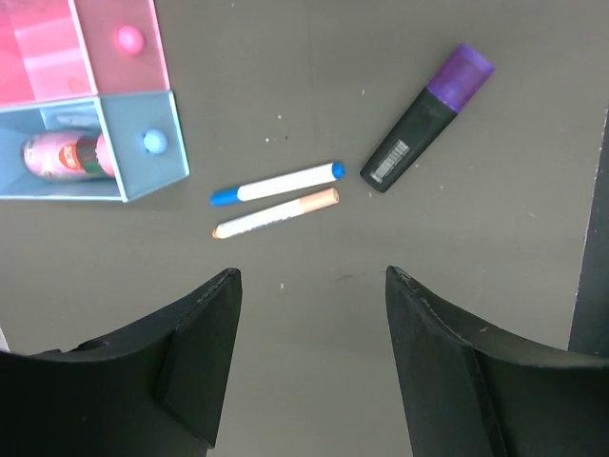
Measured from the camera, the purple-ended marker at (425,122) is 24cm away.
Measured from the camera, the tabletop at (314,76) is 27cm away.
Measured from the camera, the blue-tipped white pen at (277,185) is 30cm away.
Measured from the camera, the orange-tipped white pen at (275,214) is 31cm away.
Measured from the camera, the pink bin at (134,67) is 28cm away.
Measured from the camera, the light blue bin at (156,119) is 30cm away.
